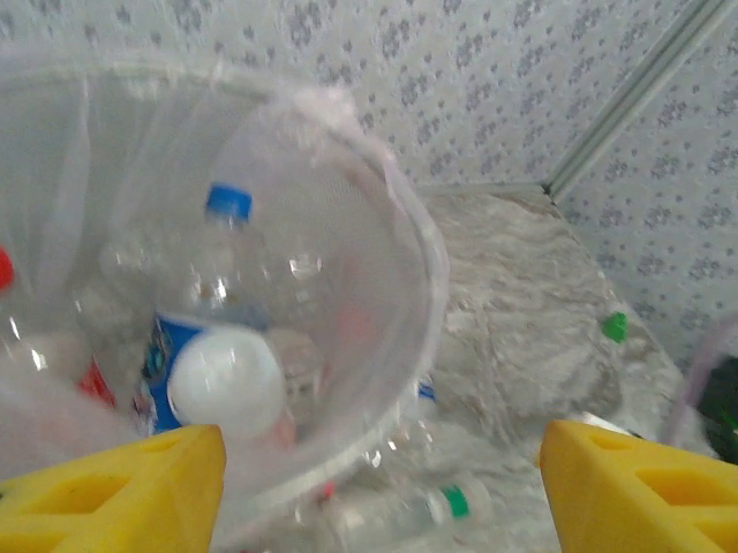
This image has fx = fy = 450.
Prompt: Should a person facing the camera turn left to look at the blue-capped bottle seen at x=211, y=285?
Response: no

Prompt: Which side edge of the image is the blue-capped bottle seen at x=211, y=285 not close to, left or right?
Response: right

